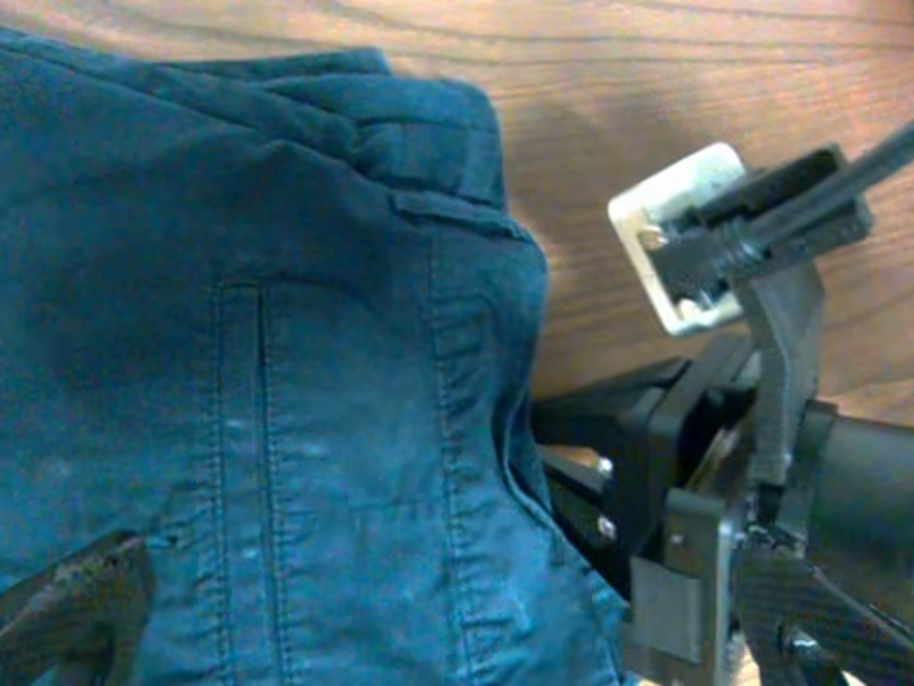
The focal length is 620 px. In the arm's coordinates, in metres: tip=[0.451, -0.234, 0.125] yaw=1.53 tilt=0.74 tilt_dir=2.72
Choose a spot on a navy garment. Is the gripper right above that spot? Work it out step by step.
Navy garment: at (187, 269)
Where the gripper would land: (322, 520)
Error right in the picture ≈ -0.050 m
Error up in the picture ≈ 0.082 m
Picture right, in the arm's axes = (cos(yaw), sin(yaw)) = (cos(1.53), sin(1.53)) = (0.041, 0.999)
Picture up, in the arm's axes = (-sin(yaw), cos(yaw)) = (-0.999, 0.041)
Move = error right × picture right + error up × picture up = -0.050 × (0.041, 0.999) + 0.082 × (-0.999, 0.041) = (-0.084, -0.047) m
Goal = tip + move = (0.451, -0.234) + (-0.084, -0.047) = (0.367, -0.281) m
Distance to move = √((-0.084)² + (-0.047)²) = 0.096 m
Lined up (within 0.02 m)? 0.096 ≥ 0.02, so no
